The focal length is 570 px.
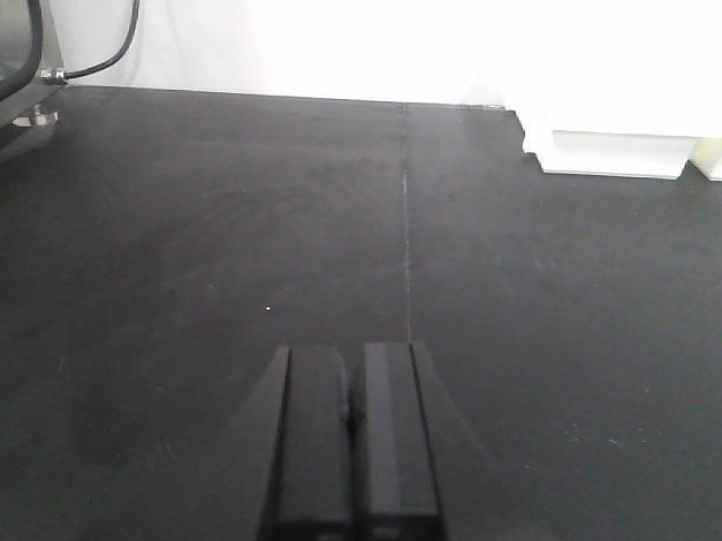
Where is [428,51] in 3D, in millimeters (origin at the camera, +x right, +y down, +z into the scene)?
(85, -273, 699)

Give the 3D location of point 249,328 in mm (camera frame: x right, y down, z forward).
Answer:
(-70, 36, 355)

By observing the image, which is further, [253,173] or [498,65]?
[498,65]

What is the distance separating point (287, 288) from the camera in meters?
0.390

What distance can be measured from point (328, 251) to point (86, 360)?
0.180 m

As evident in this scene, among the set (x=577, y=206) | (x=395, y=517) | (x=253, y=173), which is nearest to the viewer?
(x=395, y=517)

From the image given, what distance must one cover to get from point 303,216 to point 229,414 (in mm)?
211

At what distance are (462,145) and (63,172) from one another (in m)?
0.399

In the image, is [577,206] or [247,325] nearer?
[247,325]

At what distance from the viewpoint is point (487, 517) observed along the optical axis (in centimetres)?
6.7

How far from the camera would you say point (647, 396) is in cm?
32.5

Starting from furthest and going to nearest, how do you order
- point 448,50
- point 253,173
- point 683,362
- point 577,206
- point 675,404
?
1. point 448,50
2. point 253,173
3. point 577,206
4. point 683,362
5. point 675,404

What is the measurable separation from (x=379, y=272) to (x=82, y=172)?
0.314 meters

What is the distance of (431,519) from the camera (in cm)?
7.0

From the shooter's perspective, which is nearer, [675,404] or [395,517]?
[395,517]

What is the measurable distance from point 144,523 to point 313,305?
0.311 m

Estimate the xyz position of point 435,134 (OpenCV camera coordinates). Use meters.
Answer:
(0.084, -0.153, 0.634)

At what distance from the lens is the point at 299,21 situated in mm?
688

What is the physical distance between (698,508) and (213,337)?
0.870ft

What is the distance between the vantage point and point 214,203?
48.6 centimetres

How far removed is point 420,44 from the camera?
2.281 ft

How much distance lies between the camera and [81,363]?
1.069 feet

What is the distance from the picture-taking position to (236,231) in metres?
0.449
